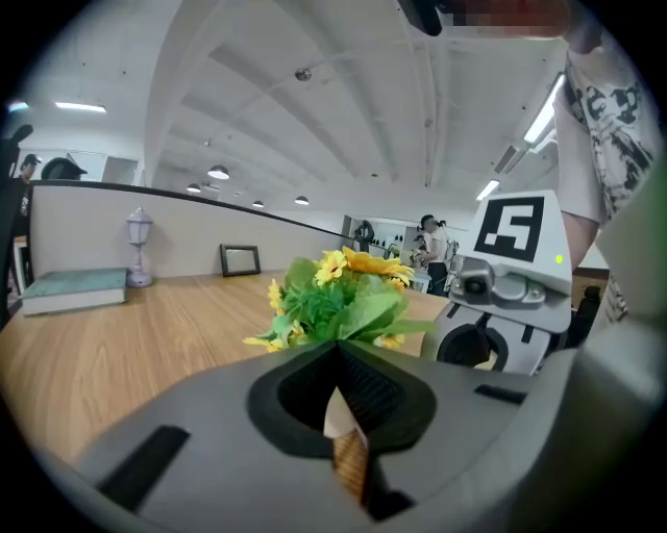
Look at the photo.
From the lens, the spot at pixel (361, 149) is about 3.6 m away.
The distance of the spot at pixel (339, 149) from the leaves at (345, 306) is about 4.9 m.
The spot at pixel (396, 155) is at a depth of 3.5 m.
Relative to the camera, the spot at pixel (208, 214) sits at a depth of 0.4 m.
